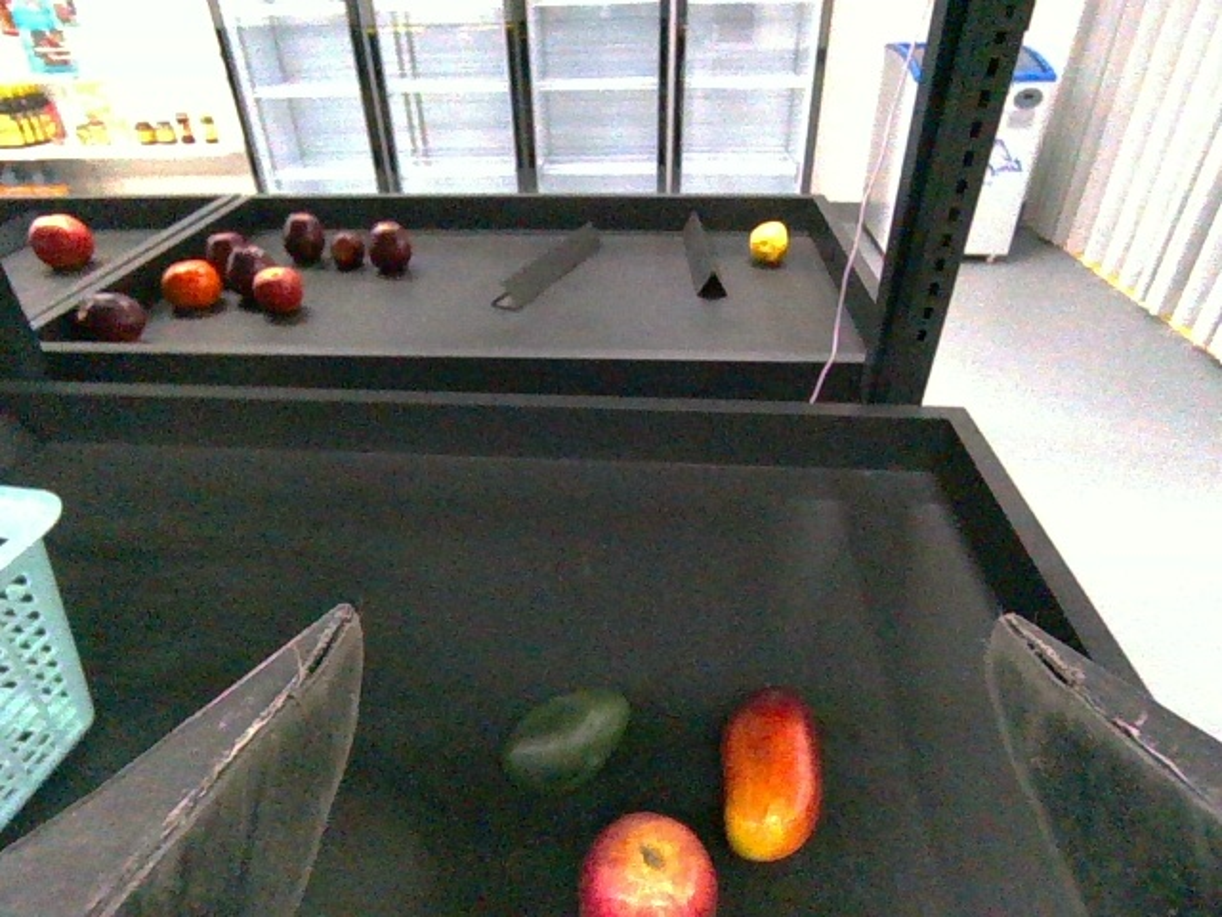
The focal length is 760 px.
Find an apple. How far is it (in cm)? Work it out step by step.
Location: (650, 870)
Endpoints: (585, 864), (713, 864)
Size in pixels = 713 − 585 = 128 px
Actual size ≈ 7.2 cm
Distance = focal length × actual size / size in pixels = 760 × 7.2 / 128 = 42.8 cm
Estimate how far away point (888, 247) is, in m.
0.77
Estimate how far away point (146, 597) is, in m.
0.66
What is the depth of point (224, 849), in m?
0.07
